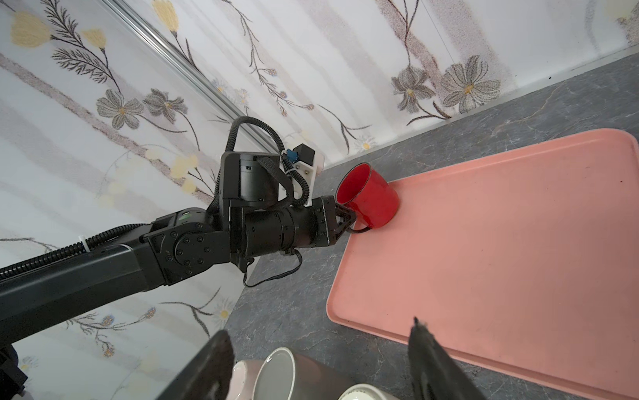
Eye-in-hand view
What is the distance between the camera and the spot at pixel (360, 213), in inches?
Close to 18.6 inches.
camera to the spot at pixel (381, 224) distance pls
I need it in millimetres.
Roughly 487 millimetres from the viewpoint.
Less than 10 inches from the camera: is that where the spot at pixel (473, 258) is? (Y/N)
N.
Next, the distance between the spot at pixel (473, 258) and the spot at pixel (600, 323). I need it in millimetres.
121 millimetres
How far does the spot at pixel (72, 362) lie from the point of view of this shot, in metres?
Somewhere near 0.568 metres.
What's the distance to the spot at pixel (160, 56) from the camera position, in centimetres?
Maybe 73.7 centimetres.
